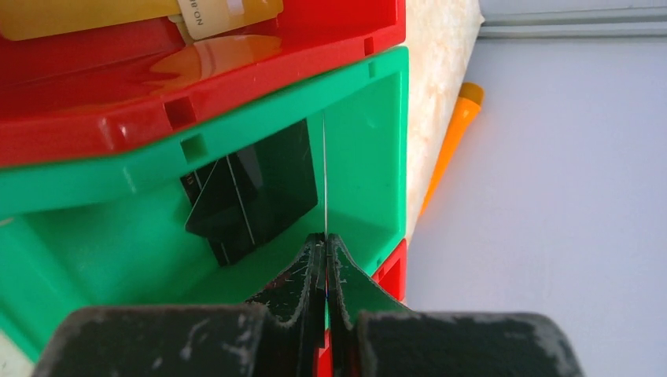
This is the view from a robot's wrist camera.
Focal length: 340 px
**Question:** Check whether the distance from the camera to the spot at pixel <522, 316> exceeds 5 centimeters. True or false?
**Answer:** False

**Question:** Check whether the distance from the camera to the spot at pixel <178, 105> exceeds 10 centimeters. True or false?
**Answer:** False

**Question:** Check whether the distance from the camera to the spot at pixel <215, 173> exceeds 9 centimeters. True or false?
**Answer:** True

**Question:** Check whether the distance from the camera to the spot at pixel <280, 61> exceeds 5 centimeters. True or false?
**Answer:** True

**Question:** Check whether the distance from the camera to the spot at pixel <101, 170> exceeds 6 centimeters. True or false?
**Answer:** True

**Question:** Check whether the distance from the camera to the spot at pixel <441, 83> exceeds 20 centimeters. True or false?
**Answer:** True

